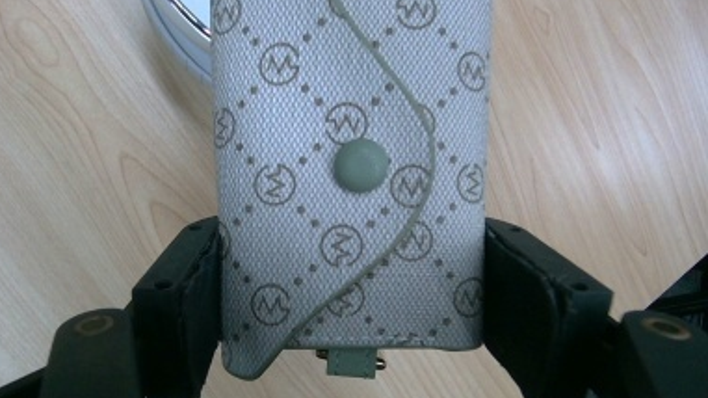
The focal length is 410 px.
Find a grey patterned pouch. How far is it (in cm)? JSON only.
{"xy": [354, 172], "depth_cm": 7.9}
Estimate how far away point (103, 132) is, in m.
0.206
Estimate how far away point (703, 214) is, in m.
0.336
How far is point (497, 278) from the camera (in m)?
0.083
